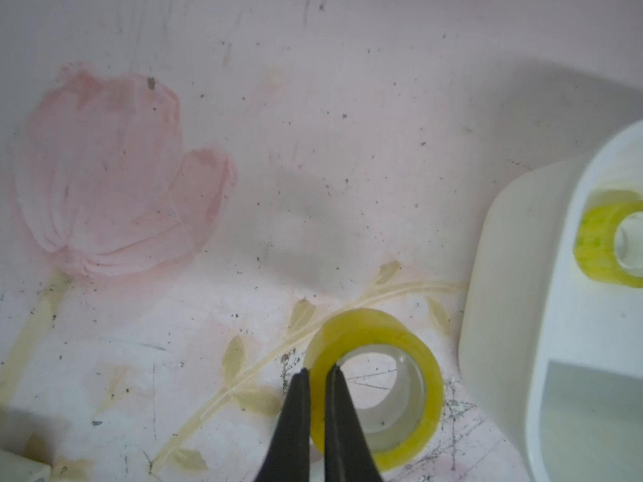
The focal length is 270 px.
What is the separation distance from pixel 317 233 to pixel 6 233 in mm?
166

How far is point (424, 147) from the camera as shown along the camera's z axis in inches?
6.46

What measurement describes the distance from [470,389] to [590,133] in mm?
171

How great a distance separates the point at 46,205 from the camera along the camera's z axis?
0.14 m

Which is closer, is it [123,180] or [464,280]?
[123,180]

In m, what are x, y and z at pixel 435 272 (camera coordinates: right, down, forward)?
(0.070, 0.018, 0.168)

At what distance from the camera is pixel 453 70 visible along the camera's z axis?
164 millimetres

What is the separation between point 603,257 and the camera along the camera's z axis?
0.16 metres

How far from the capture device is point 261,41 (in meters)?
0.15

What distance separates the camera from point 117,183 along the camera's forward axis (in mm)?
145

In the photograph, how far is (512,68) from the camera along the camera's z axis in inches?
6.64

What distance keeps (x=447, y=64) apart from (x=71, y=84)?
212mm

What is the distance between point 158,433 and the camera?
153 millimetres

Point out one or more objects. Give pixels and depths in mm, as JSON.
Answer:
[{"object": "held yellow roll", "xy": [369, 330], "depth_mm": 94}, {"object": "storage box", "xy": [477, 292], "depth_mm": 154}]

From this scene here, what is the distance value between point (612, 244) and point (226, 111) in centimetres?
23.3

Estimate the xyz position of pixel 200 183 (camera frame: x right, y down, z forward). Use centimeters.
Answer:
(-6.8, -3.0, 15.0)

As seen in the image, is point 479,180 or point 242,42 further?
point 479,180
